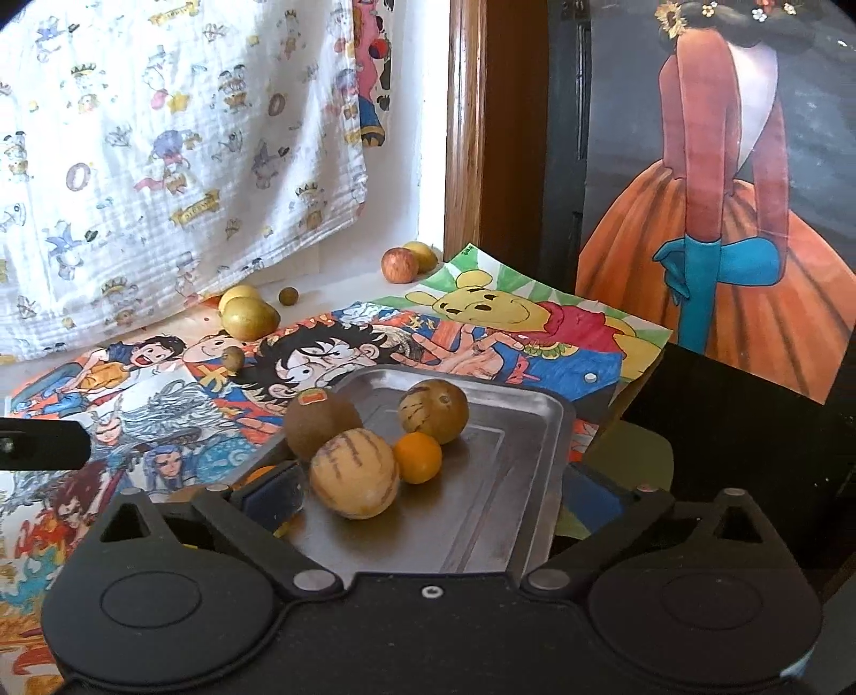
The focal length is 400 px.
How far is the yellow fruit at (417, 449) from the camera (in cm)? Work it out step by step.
Actual size ≈ 3.2 cm
Edge pixels: (412, 432), (426, 481)
Apparent size = √((426 - 412)² + (481 - 432)²) = 51 px
Distance from the camera = focal length × actual size / apparent size = 400 × 3.2 / 51 = 25.1 cm
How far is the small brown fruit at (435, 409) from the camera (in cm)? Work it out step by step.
Actual size ≈ 4.8 cm
Edge pixels: (402, 397), (467, 421)
Apparent size = √((467 - 402)² + (421 - 397)²) = 69 px
Distance from the camera = focal length × actual size / apparent size = 400 × 4.8 / 69 = 27.8 cm
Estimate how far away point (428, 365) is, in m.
0.400
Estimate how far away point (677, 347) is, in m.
0.674
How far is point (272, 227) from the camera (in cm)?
51.0
